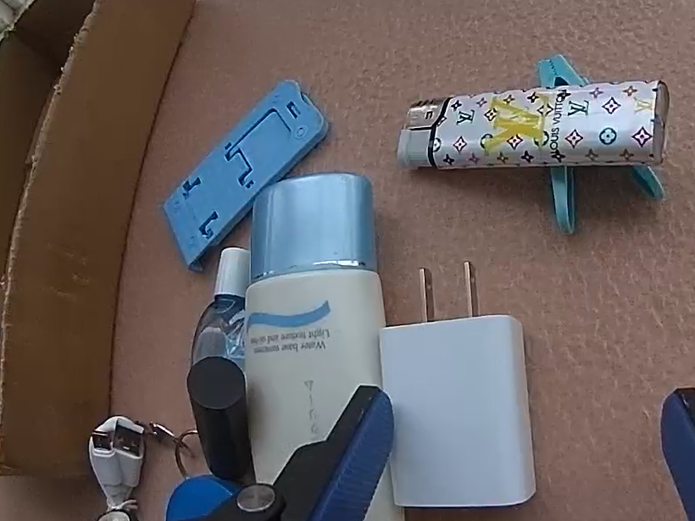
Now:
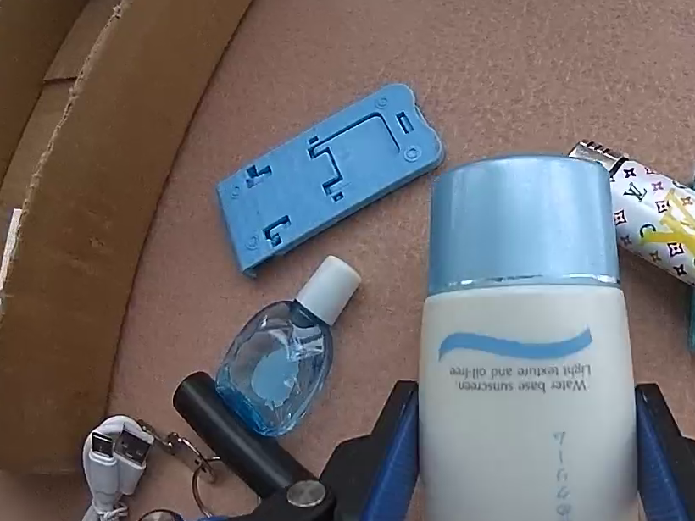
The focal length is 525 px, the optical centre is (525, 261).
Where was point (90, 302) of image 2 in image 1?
[79, 324]
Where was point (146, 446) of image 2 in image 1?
[138, 437]
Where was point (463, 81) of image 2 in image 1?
[339, 62]
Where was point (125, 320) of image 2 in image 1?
[116, 339]
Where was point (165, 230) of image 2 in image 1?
[135, 256]
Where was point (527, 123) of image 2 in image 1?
[392, 78]
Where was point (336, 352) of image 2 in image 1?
hidden
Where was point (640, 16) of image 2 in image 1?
out of view
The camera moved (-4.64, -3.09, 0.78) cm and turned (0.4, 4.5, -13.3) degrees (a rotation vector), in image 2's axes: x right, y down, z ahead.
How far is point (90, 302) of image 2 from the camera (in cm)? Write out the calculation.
In image 1: (79, 324)
Lens distortion: too large to triangulate
Depth ≈ 13.2 cm
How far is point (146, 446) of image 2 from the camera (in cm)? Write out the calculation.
In image 1: (138, 437)
Lens distortion: too large to triangulate
Depth ≈ 13.4 cm
